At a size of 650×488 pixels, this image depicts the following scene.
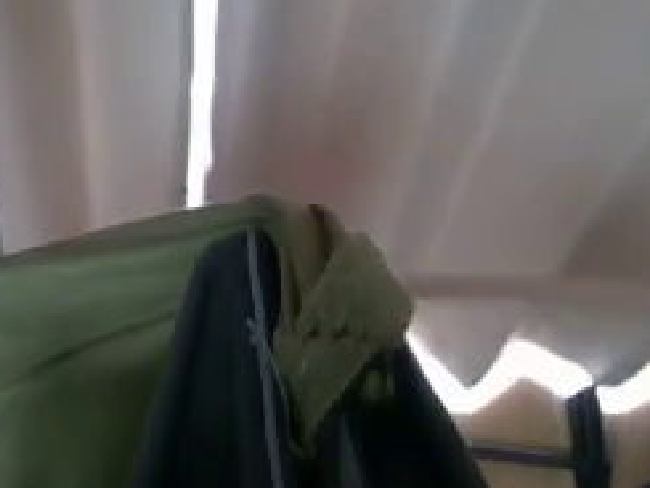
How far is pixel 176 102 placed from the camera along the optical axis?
839 millimetres

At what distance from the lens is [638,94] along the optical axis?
81.5cm

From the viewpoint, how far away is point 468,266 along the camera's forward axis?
3.560ft

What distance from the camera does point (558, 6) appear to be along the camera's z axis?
768mm

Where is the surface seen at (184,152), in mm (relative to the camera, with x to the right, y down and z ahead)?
(-148, -96, 900)

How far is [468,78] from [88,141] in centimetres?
40.7

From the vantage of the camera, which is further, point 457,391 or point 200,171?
point 457,391

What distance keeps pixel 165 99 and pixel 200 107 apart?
1.42 inches

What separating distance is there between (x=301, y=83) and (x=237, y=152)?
103 millimetres

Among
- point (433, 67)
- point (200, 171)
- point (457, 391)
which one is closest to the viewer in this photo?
point (433, 67)

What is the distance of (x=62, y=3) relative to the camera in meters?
0.79

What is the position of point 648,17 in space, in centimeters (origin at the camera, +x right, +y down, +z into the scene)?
(25.8, -18.3, 76.0)

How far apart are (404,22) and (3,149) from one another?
44.4cm

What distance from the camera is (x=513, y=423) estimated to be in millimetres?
1291

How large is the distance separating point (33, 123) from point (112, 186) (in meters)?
0.13

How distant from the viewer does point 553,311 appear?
1.17 metres

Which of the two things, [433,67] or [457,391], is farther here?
[457,391]

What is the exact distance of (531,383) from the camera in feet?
4.34

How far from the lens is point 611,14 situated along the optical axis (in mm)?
766

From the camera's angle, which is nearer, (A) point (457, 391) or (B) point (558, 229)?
(B) point (558, 229)

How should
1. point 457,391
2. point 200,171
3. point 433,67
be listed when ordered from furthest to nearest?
point 457,391 → point 200,171 → point 433,67

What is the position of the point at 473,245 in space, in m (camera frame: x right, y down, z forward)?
(0.168, 0.002, 1.052)

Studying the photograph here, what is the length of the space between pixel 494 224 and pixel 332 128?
23.7 centimetres
